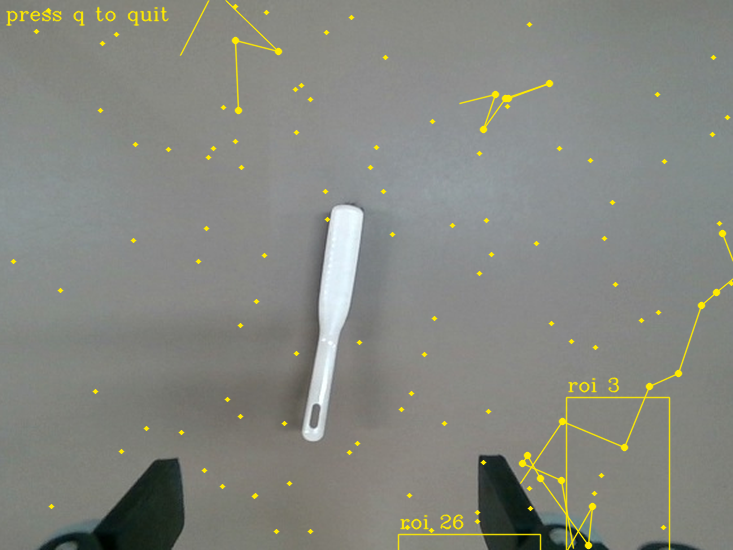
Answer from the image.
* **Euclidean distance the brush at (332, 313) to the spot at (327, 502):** 0.267 m
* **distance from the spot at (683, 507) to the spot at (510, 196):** 0.481 m
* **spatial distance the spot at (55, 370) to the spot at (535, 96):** 0.709 m
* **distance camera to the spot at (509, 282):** 0.643 m
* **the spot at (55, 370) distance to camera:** 0.648 m
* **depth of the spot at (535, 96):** 0.626 m
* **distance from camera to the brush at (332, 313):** 0.600 m
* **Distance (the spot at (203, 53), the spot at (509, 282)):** 0.478 m
